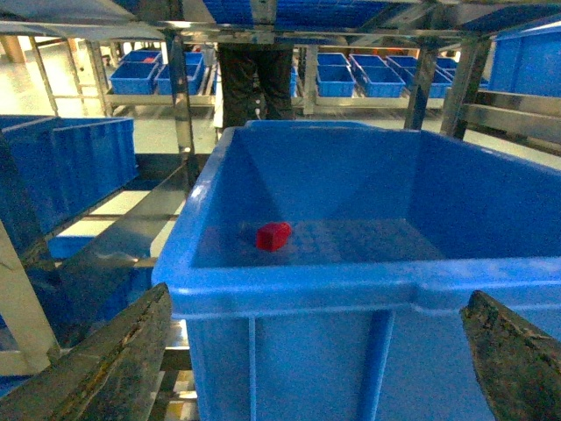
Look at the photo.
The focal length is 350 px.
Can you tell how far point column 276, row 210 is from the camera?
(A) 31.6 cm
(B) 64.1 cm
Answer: B
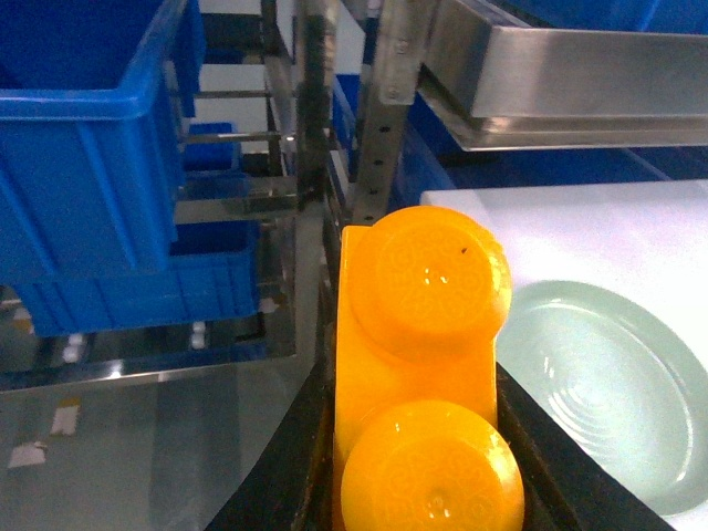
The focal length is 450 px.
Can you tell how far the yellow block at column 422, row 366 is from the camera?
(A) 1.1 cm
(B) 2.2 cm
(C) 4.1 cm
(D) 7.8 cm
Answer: D
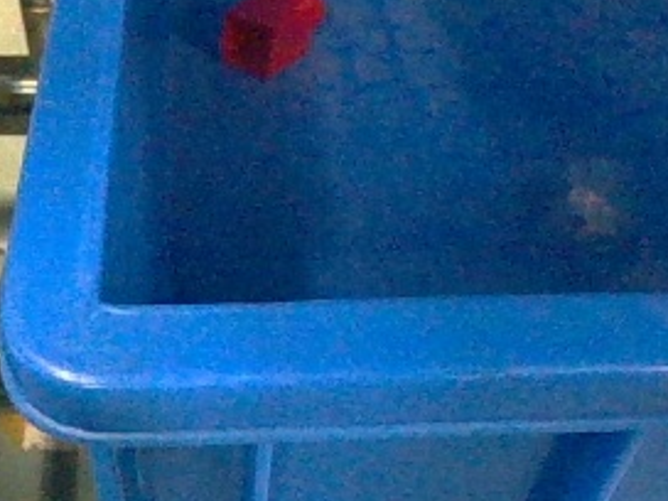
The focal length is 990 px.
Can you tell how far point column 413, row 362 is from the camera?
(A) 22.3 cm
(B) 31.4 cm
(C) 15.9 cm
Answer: C
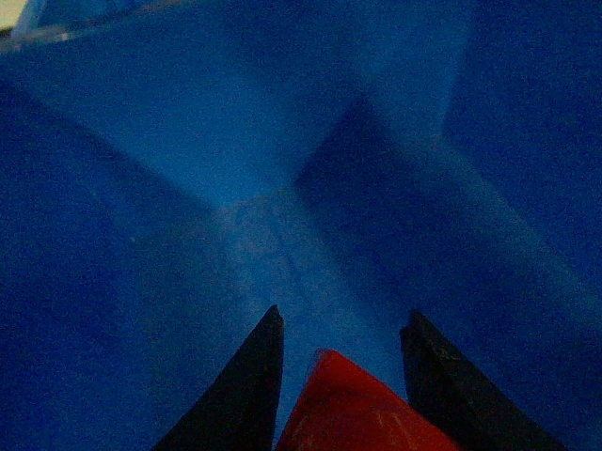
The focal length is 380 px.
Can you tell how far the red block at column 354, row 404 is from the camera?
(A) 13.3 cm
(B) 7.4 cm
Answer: B
